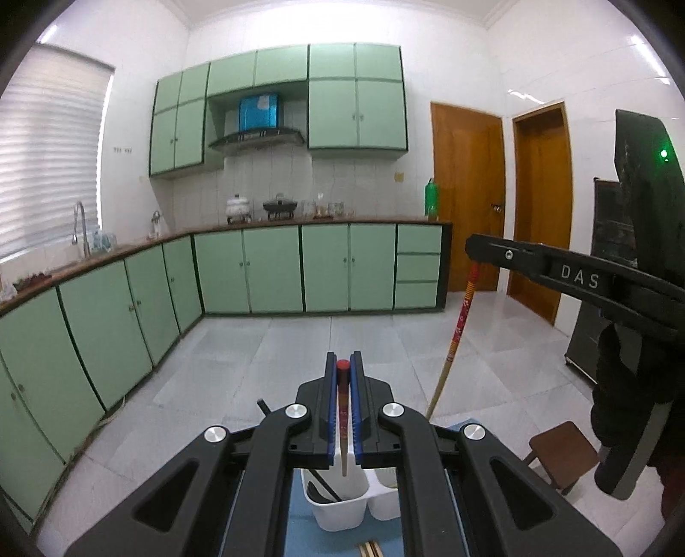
Report the depth value at the point at (502, 187).

It's roughly 2.28 meters from the lens.

Where in the image do you see a white two-cup utensil holder, and how far from the camera (in meters)?

(342, 510), 0.21 meters

Is the point at (240, 363) nearer to the camera than the point at (470, 169), or the other way round?

The point at (240, 363) is closest.

